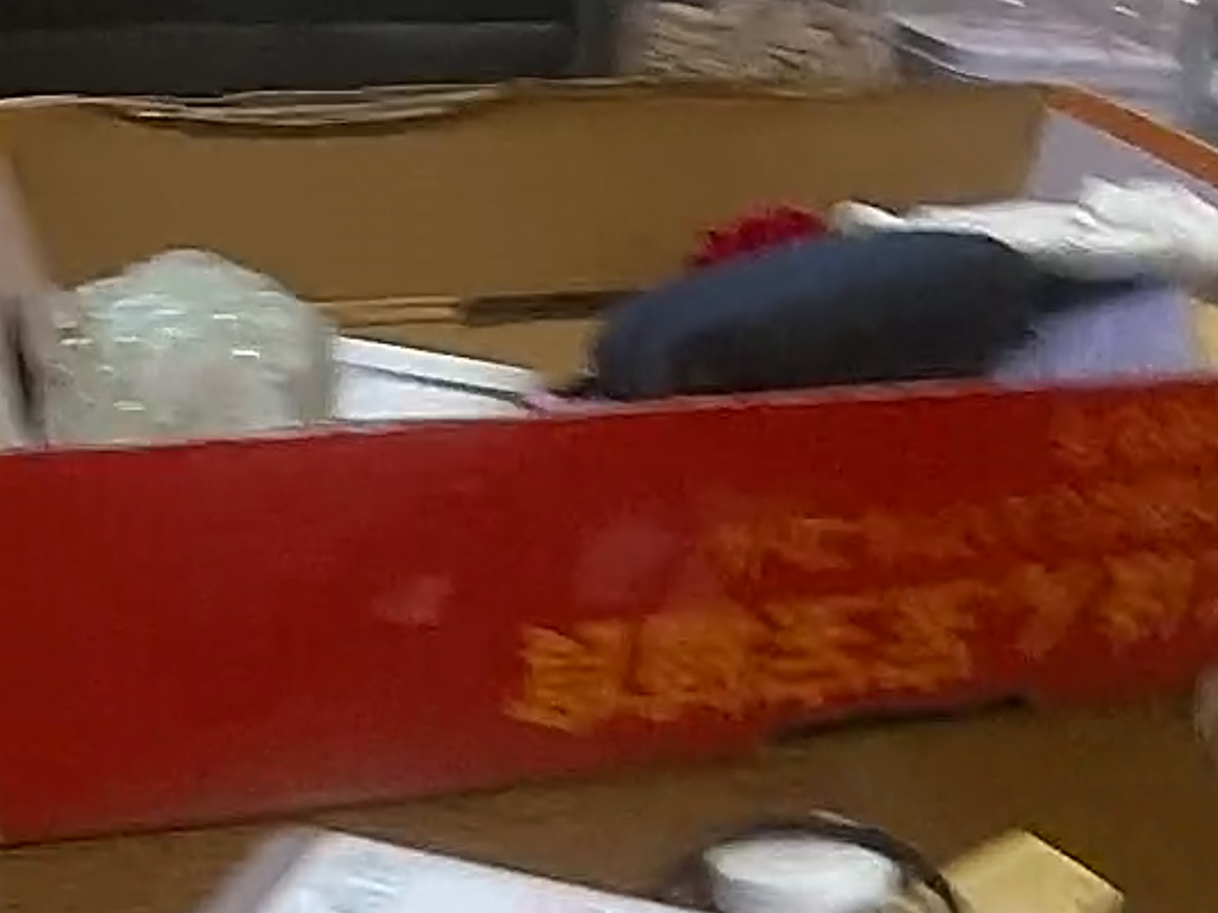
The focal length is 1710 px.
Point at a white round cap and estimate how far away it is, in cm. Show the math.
Location: (791, 877)
Opposite edges: (707, 873), (898, 891)
Span in the image = √((898 − 707)² + (891 − 873)²) = 192 px
Physical span ≈ 2.9 cm
Depth = focal length × physical span ÷ span in the image = 1710 × 2.9 ÷ 192 = 25.8 cm
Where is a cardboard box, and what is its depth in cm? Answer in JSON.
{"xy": [196, 629], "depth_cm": 25.4}
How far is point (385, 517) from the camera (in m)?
0.25
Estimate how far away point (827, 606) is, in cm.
27.7
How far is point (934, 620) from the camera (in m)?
0.28
